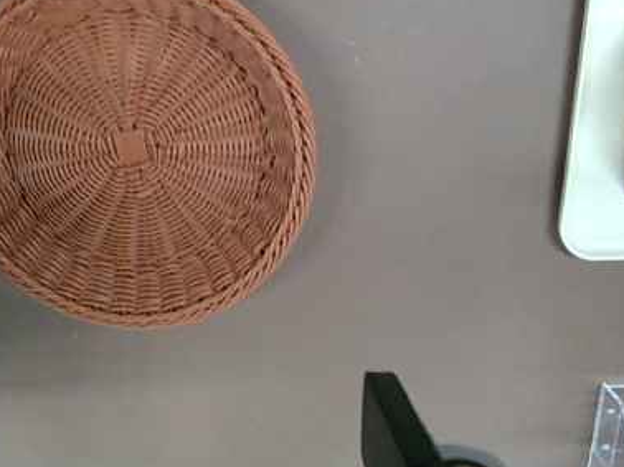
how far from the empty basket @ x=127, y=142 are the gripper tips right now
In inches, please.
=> 15.3
